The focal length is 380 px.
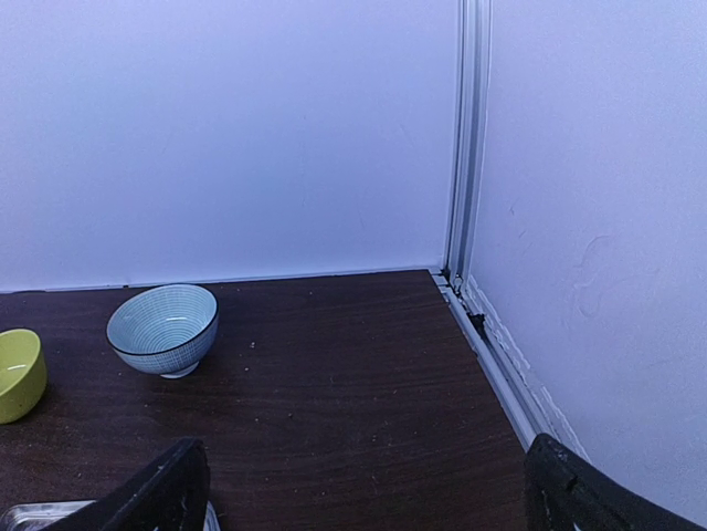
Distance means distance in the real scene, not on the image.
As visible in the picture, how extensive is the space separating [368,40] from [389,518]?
0.461 m

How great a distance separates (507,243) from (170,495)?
39.2 centimetres

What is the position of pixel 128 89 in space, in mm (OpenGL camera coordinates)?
(-281, 213, -364)

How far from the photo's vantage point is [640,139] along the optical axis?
0.190 m

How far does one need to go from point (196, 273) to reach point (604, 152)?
1.626 ft

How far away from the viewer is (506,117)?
0.359 metres

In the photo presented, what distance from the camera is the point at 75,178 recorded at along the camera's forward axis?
40.0 centimetres

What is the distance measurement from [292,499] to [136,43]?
49.3 cm

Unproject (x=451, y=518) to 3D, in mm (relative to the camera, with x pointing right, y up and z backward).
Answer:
(61, -169, -205)

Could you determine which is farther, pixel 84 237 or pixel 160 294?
pixel 84 237

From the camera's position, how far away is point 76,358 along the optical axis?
324mm

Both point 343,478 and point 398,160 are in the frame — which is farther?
point 398,160

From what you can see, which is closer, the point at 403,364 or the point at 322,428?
the point at 322,428

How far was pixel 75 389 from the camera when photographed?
285 mm

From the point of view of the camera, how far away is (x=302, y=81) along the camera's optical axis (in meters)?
0.397

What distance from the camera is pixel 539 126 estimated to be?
11.96 inches

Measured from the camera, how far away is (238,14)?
13.68 inches
